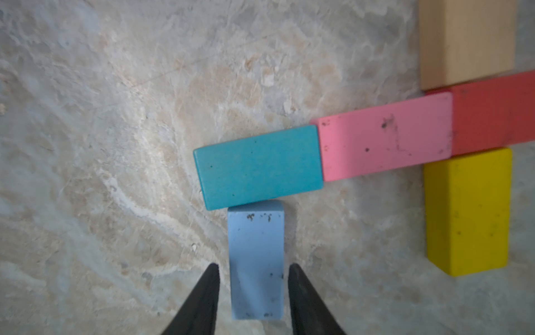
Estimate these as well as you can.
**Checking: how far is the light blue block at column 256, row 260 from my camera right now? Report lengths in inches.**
3.9 in.

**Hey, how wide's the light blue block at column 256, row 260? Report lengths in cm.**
2.9 cm.

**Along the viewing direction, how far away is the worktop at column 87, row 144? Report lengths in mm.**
102 mm.

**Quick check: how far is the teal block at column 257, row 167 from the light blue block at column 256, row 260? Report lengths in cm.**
4.6 cm.

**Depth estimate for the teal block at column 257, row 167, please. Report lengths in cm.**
9.1 cm.

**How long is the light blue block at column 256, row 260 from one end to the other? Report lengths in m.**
0.061 m.

